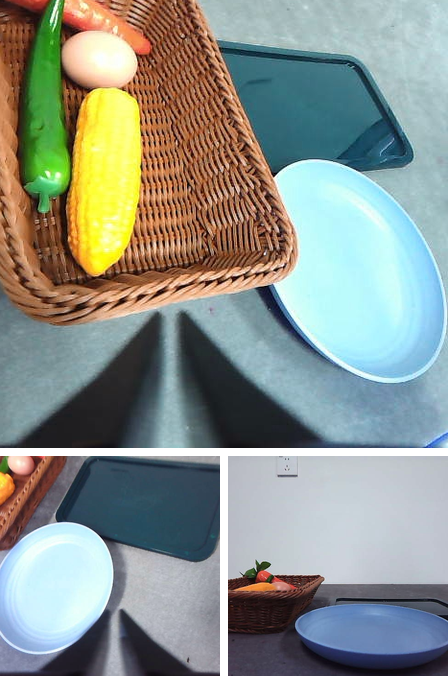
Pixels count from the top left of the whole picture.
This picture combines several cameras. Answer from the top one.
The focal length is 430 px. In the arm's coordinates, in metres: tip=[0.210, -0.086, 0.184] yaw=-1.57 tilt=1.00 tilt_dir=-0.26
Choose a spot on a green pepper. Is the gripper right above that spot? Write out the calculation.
Green pepper: at (43, 111)
Going straight down, the gripper lands at: (66, 421)
Gap right in the image ≈ -0.050 m
Gap up in the image ≈ 0.181 m
Image right, in the arm's axes = (cos(yaw), sin(yaw)) = (cos(-1.57), sin(-1.57)) = (0.001, -1.000)
Image up, in the arm's axes = (-sin(yaw), cos(yaw)) = (1.000, 0.001)
Move = gap right * image right + gap up * image up = -0.050 * (0.001, -1.000) + 0.181 * (1.000, 0.001) = (0.181, 0.050) m
Goal = tip + move = (0.210, -0.086) + (0.181, 0.050) = (0.391, -0.036) m
Distance to move = sqrt(0.181^2 + 0.050^2) = 0.188 m
Lined up (within 0.02 m)? 0.188 >= 0.02, so no
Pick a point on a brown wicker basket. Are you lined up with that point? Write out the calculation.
Brown wicker basket: at (145, 289)
Going straight down, the gripper lands at: (66, 421)
Gap right in the image ≈ 0.023 m
Gap up in the image ≈ 0.057 m
Image right, in the arm's axes = (cos(yaw), sin(yaw)) = (cos(-1.57), sin(-1.57)) = (0.001, -1.000)
Image up, in the arm's axes = (-sin(yaw), cos(yaw)) = (1.000, 0.001)
Move = gap right * image right + gap up * image up = 0.023 * (0.001, -1.000) + 0.057 * (1.000, 0.001) = (0.057, -0.023) m
Goal = tip + move = (0.210, -0.086) + (0.057, -0.023) = (0.267, -0.109) m
Distance to move = sqrt(0.057^2 + (-0.023)^2) = 0.061 m
Lined up (within 0.02 m)? 0.061 >= 0.02, so no
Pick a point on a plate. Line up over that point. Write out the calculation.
Plate: at (361, 265)
Going straight down, the gripper lands at: (66, 421)
Gap right in the image ≈ 0.258 m
Gap up in the image ≈ 0.150 m
Image right, in the arm's axes = (cos(yaw), sin(yaw)) = (cos(-1.57), sin(-1.57)) = (0.001, -1.000)
Image up, in the arm's axes = (-sin(yaw), cos(yaw)) = (1.000, 0.001)
Move = gap right * image right + gap up * image up = 0.258 * (0.001, -1.000) + 0.150 * (1.000, 0.001) = (0.150, -0.258) m
Goal = tip + move = (0.210, -0.086) + (0.150, -0.258) = (0.360, -0.344) m
Distance to move = sqrt(0.150^2 + (-0.258)^2) = 0.298 m
Already lined up (within 0.02 m)? 0.298 >= 0.02, so no
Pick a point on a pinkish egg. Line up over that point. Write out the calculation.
Pinkish egg: at (98, 58)
Going straight down, the gripper lands at: (66, 421)
Gap right in the image ≈ -0.020 m (measured parallel to the ground, though from here the point appears right of the landing spot)
Gap up in the image ≈ 0.241 m
Image right, in the arm's axes = (cos(yaw), sin(yaw)) = (cos(-1.57), sin(-1.57)) = (0.001, -1.000)
Image up, in the arm's axes = (-sin(yaw), cos(yaw)) = (1.000, 0.001)
Move = gap right * image right + gap up * image up = -0.020 * (0.001, -1.000) + 0.241 * (1.000, 0.001) = (0.241, 0.020) m
Goal = tip + move = (0.210, -0.086) + (0.241, 0.020) = (0.451, -0.066) m
Distance to move = sqrt(0.241^2 + 0.020^2) = 0.242 m
Already lined up (within 0.02 m)? 0.242 >= 0.02, so no
